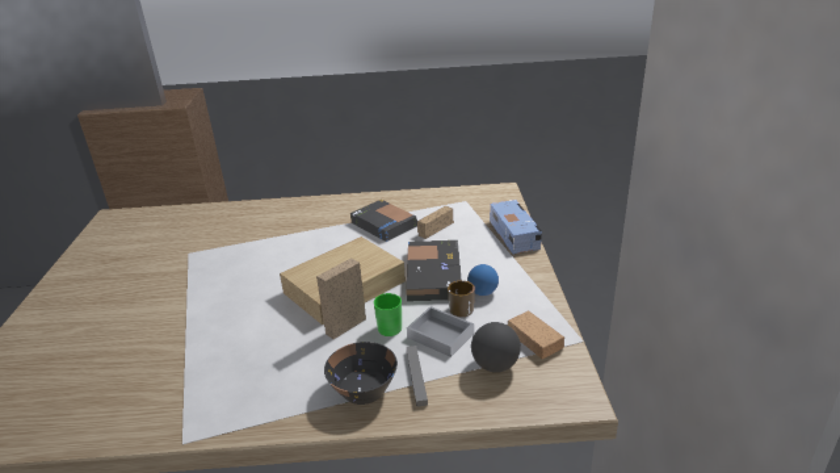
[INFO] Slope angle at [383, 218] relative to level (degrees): 0
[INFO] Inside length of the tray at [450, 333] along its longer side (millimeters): 60
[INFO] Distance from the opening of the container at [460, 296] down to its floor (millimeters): 32
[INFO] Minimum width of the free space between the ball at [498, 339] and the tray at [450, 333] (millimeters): 24
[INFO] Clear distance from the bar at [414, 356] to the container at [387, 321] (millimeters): 35
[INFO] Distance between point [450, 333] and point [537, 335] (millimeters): 107
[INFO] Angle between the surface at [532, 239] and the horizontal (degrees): 89
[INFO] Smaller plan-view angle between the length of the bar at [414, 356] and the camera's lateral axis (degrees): 82
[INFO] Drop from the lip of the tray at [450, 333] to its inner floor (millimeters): 13
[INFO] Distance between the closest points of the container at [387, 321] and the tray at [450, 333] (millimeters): 13
